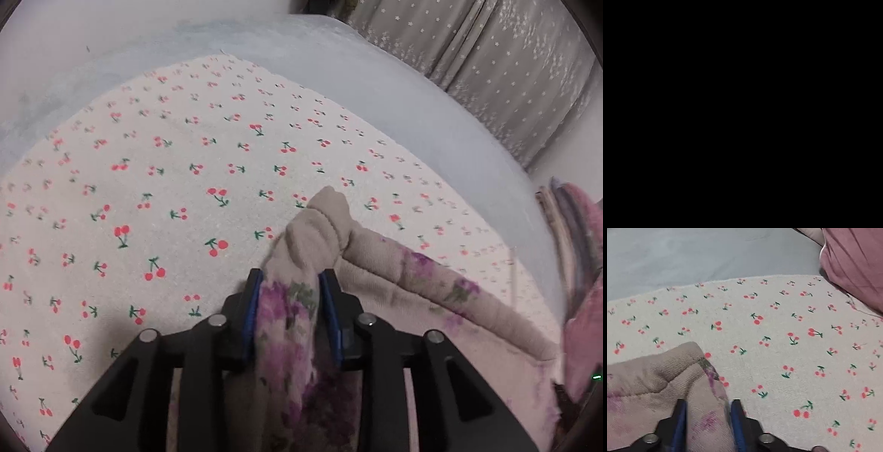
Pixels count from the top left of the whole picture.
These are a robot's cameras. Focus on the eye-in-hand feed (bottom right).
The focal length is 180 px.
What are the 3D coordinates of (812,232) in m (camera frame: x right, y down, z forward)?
(0.200, -0.296, 0.411)

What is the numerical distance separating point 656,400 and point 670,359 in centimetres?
3.6

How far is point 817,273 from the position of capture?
283 millimetres

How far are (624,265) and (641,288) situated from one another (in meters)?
0.125

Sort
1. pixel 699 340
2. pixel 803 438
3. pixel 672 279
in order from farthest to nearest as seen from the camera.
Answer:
pixel 672 279 > pixel 699 340 > pixel 803 438

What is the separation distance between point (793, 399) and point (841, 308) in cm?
15.7

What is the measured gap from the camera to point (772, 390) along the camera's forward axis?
13.9 centimetres

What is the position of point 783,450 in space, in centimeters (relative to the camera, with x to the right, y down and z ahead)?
(2.0, 4.8, 6.9)

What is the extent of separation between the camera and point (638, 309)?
0.630 ft

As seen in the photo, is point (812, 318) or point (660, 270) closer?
point (812, 318)

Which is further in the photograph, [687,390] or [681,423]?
[687,390]

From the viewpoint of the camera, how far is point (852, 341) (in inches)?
7.24

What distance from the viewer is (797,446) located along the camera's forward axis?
11.1 centimetres

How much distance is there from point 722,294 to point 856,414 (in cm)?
19.3

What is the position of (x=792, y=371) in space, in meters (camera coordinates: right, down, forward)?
(0.042, 0.026, 0.152)

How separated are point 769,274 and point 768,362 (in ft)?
0.509

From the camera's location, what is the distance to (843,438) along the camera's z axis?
0.115 meters

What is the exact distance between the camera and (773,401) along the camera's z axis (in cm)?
13.2

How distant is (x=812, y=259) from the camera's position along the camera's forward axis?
0.321m

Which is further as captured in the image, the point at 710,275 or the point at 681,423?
the point at 710,275

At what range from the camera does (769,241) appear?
36.5 cm

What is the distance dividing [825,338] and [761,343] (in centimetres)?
7.4

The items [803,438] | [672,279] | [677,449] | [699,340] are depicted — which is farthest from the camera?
[672,279]
